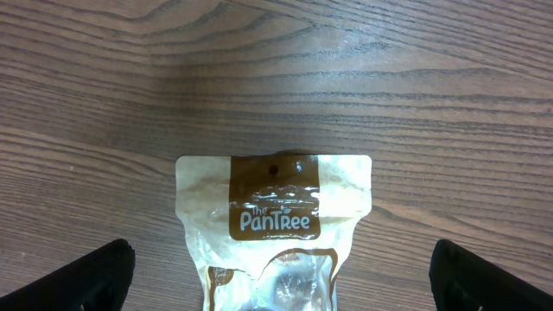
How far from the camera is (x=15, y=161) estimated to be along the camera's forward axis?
0.226 metres

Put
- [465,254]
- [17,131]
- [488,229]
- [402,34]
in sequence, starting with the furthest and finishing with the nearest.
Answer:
[488,229] > [17,131] > [402,34] > [465,254]

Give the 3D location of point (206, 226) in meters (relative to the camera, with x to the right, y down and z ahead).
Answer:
(-0.056, 0.055, 0.220)

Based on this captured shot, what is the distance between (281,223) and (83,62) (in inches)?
7.42

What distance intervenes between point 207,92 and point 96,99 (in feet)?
0.281

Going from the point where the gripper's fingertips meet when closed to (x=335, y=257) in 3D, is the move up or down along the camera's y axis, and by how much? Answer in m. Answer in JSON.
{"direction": "down", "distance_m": 0.051}

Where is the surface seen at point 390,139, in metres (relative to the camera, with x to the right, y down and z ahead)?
(0.090, -0.013, 0.222)

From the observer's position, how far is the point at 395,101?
213 millimetres

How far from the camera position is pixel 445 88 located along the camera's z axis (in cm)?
21.0

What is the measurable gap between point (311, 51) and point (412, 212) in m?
0.159

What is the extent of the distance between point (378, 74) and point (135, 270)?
0.271 m

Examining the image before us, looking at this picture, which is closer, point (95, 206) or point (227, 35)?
point (227, 35)

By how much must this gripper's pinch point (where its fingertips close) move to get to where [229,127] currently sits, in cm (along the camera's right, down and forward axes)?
(-3.7, -5.6, 12.3)

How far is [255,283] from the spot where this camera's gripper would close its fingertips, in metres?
0.171

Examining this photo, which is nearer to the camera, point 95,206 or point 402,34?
point 402,34

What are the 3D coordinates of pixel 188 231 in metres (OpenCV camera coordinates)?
(-0.073, 0.062, 0.230)

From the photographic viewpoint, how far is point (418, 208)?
9.47 inches

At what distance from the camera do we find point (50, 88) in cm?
20.9

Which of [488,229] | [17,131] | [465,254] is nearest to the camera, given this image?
[465,254]

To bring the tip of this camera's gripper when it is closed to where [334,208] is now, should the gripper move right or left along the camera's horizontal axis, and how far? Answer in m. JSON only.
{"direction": "right", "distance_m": 0.045}

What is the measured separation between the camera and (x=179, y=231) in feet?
0.806

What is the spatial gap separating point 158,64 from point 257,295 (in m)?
0.209

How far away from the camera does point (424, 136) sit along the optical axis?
0.726 ft

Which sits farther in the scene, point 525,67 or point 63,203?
point 63,203

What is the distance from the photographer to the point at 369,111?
215 mm

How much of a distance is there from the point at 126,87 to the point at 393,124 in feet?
0.675

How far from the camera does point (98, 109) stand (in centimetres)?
21.4
